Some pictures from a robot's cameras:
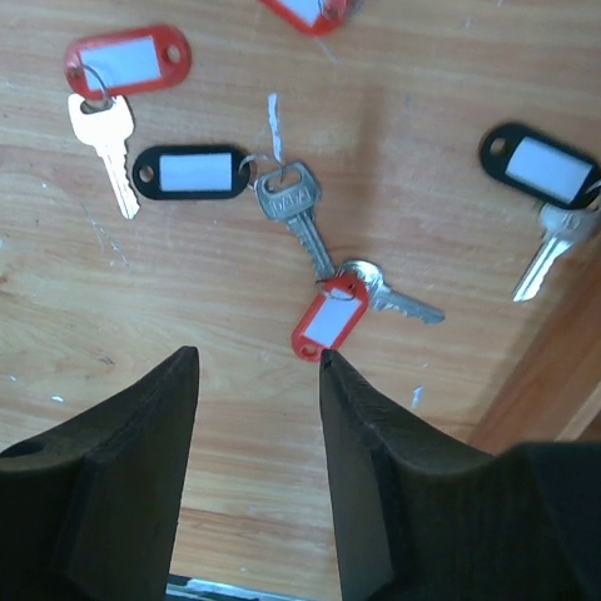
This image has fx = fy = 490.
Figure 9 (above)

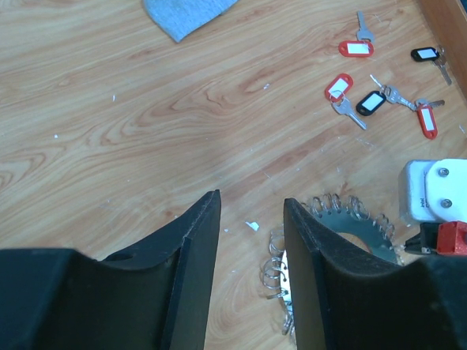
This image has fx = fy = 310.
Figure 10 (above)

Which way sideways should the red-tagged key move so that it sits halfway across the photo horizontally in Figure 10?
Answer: left
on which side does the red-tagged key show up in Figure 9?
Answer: left
